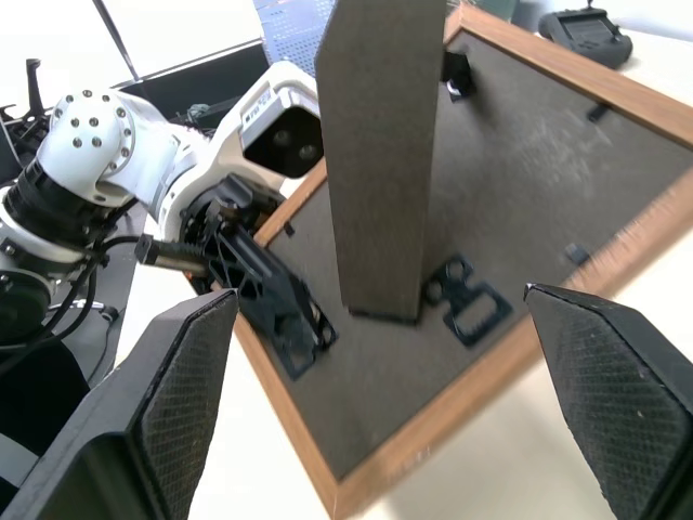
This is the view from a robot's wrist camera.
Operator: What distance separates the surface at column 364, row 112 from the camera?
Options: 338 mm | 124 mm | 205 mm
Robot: 124 mm
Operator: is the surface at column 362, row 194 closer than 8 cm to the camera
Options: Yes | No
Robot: No
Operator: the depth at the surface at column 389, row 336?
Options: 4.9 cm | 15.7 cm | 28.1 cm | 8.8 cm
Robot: 15.7 cm
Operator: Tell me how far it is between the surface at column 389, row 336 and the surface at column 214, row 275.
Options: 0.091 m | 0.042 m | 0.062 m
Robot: 0.091 m
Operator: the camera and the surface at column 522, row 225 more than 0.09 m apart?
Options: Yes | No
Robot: Yes
